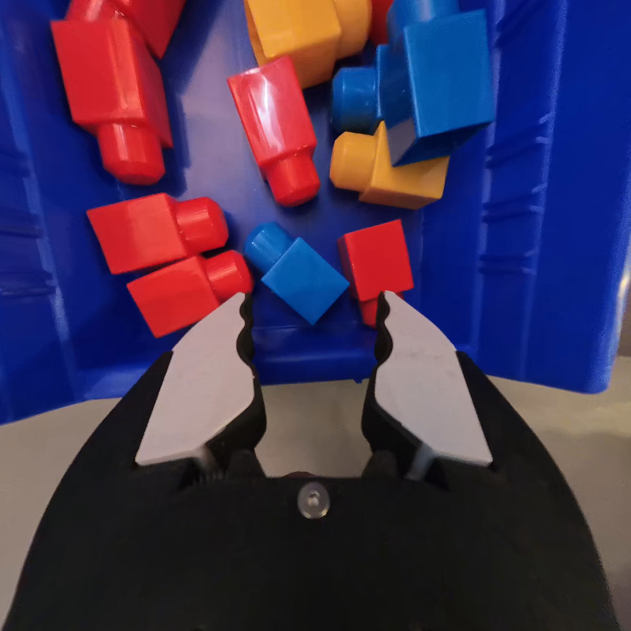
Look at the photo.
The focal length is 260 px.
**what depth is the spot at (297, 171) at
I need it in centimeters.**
roughly 13.3cm

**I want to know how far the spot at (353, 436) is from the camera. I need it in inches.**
roughly 7.9in

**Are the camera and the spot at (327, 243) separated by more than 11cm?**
yes

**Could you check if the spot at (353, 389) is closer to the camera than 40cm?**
yes

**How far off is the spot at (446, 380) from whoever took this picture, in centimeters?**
roughly 7.8cm

